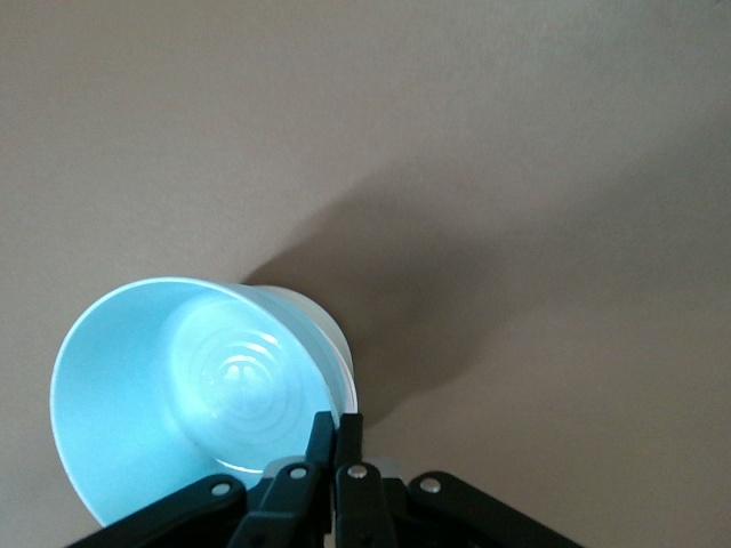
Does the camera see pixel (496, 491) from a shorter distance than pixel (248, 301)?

no

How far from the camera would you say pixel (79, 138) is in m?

Depth: 0.240 m.

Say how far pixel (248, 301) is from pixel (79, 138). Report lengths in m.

Somewhere around 0.169 m.

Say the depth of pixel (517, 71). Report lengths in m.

About 0.201 m from the camera.

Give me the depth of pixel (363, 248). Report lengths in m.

I'd estimate 0.233 m.

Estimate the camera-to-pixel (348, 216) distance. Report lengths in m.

Approximately 0.231 m.

